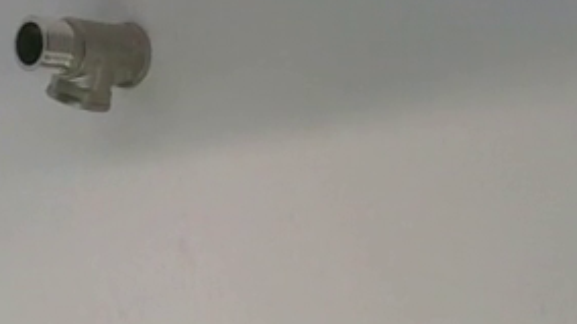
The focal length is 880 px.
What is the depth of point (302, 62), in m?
0.301
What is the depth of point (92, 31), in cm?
32.9
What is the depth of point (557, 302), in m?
0.253
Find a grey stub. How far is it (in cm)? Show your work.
Position in the image: (84, 56)
Edges: (79, 106), (85, 18)
Span in pixels = sqrt((85 - 79)^2 + (106 - 18)^2) = 88 px
Real span: about 3.2 cm
Distance from the camera = focal length * real span / span in pixels = 880 * 3.2 / 88 = 32.0 cm
